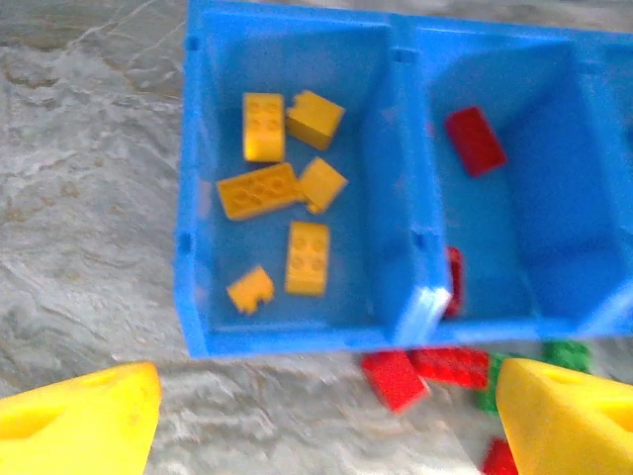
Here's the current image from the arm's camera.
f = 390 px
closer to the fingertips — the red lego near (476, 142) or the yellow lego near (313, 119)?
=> The yellow lego
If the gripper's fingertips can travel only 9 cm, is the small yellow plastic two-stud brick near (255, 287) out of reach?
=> Yep
